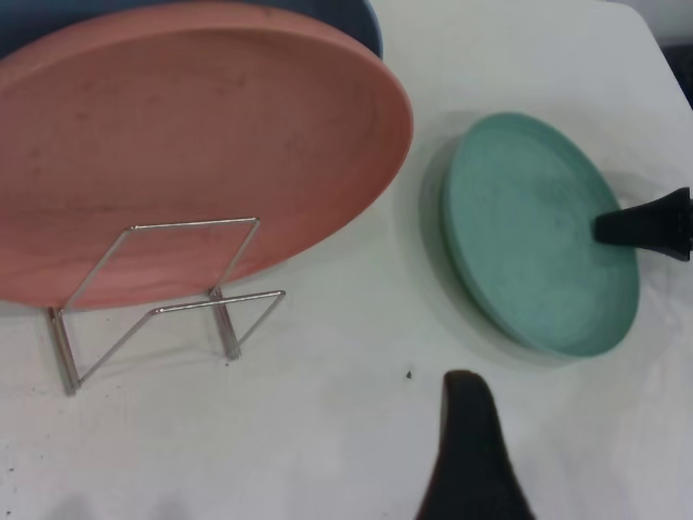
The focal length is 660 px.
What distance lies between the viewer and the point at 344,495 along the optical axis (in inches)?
11.13

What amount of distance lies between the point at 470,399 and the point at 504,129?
0.319 meters

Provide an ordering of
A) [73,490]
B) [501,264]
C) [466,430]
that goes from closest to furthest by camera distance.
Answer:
[466,430] < [73,490] < [501,264]

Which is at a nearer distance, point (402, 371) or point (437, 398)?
point (437, 398)

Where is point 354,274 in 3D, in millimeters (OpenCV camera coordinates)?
(0, 3, 324)

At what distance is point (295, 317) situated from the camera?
0.301 metres

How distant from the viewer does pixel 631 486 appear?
0.360m

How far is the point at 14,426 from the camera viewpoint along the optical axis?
237 mm

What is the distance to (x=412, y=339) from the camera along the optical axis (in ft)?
1.069

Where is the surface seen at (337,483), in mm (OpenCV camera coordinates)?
(-7, 92, 283)

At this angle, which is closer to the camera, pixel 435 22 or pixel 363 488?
pixel 363 488

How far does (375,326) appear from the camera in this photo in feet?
1.045

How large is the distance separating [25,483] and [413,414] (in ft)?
0.533

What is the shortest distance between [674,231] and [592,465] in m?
0.141

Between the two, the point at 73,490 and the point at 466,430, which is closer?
the point at 466,430

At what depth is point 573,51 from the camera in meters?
0.482

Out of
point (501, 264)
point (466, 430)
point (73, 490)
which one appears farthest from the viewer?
point (501, 264)

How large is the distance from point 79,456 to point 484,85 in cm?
31.8

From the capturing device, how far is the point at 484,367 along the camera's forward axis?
0.341 metres

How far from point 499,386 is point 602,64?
279 mm

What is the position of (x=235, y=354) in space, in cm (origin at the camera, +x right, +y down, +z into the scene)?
(-5.0, 3.7, 28.2)

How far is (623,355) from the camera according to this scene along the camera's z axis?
15.47 inches

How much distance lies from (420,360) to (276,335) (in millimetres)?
75
